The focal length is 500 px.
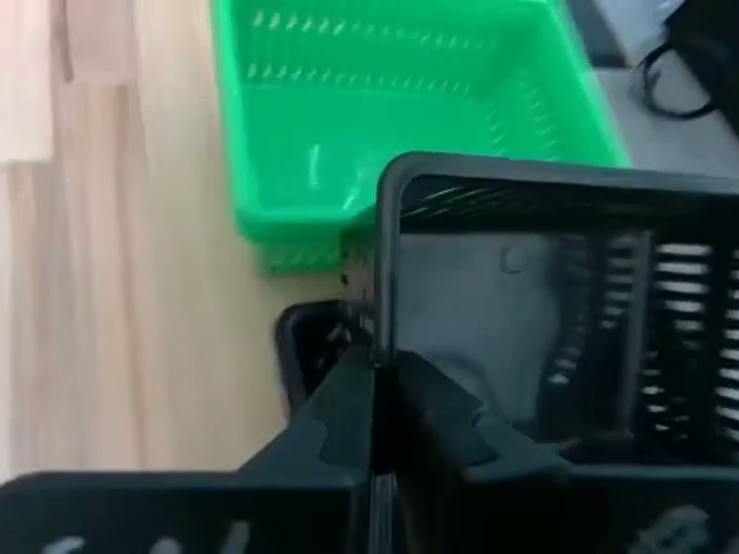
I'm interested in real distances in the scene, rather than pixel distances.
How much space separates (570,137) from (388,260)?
0.164 meters

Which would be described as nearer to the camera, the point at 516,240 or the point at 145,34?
the point at 516,240

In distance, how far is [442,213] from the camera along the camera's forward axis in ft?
0.454

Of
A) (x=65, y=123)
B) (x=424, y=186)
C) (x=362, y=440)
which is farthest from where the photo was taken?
(x=65, y=123)

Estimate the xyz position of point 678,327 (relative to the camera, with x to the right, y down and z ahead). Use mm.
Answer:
(104, 17, 175)

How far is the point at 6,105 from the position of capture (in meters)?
0.248

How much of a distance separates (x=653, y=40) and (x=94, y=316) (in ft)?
7.650

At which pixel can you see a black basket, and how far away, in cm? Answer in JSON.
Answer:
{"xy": [615, 308], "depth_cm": 18.0}

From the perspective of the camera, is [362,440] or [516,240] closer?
[362,440]

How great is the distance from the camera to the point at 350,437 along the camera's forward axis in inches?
2.59

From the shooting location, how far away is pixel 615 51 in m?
1.879

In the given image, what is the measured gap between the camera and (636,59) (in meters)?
1.900

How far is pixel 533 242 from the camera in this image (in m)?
0.171

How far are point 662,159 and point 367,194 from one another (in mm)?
1778

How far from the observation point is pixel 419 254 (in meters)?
0.159

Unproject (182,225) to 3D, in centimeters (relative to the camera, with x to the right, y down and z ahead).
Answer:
(-9.9, -2.7, 25.6)

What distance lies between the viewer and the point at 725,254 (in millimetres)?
162
